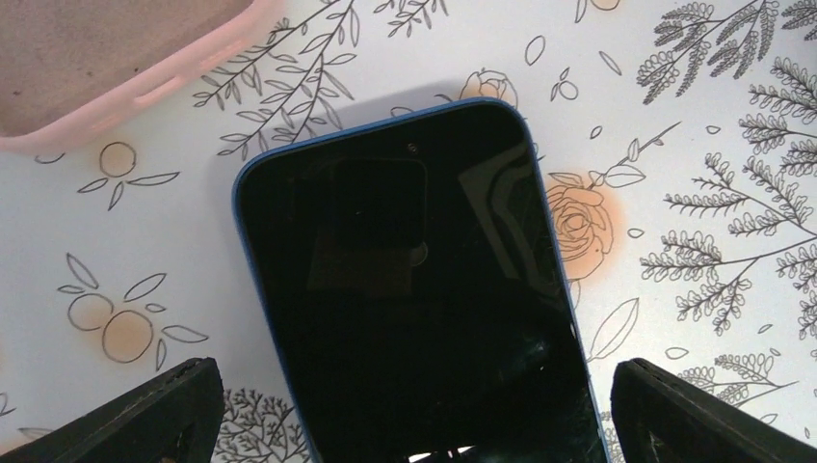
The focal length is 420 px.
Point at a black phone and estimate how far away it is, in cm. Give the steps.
Location: (395, 229)
Edge pixels: (276, 344), (563, 273)
Apparent size = √((563 - 276)² + (344 - 273)²) = 296 px
True size ≈ 7.1 cm
Depth = focal length · true size / apparent size = 420 · 7.1 / 296 = 10.1 cm
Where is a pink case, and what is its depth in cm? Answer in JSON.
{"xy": [66, 101], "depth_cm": 9.4}
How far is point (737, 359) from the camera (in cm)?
12.1
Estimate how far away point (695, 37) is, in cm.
11.6
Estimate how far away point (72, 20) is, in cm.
9.3
